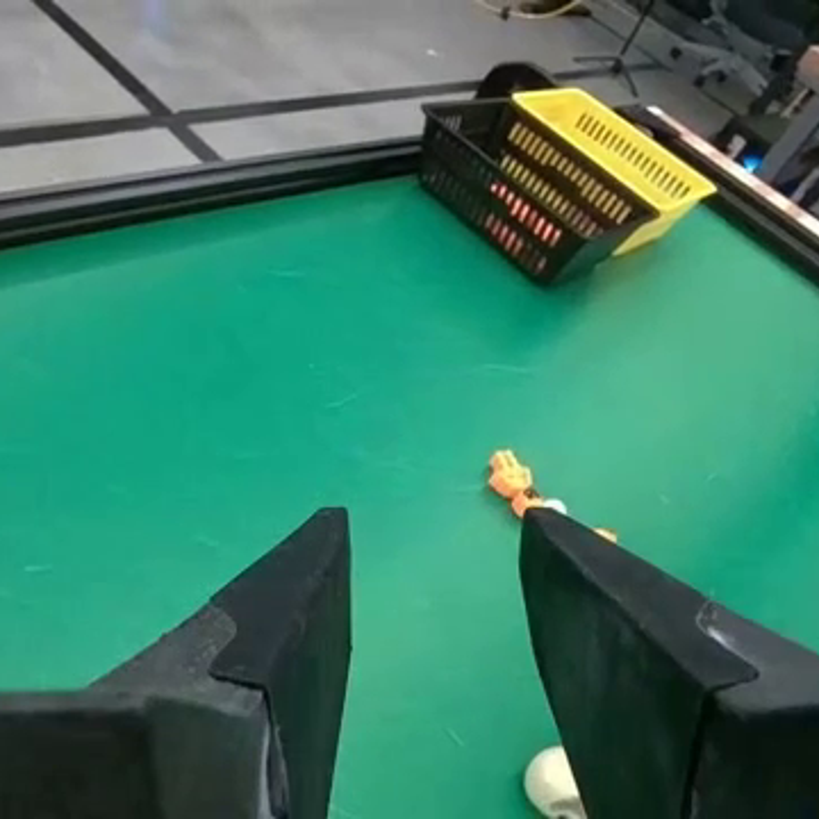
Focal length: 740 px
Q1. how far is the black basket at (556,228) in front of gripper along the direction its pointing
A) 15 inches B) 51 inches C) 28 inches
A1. A

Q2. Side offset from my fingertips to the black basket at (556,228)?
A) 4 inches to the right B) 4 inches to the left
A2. A

